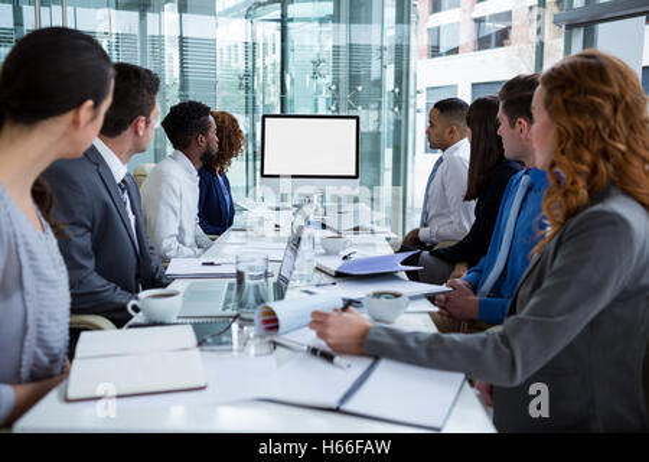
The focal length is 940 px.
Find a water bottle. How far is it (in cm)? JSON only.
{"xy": [306, 254], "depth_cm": 301.5}
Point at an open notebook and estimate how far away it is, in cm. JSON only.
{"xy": [367, 387], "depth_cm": 199.1}
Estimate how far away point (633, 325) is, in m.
2.137
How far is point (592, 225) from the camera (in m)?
2.074
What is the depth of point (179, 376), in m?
1.981
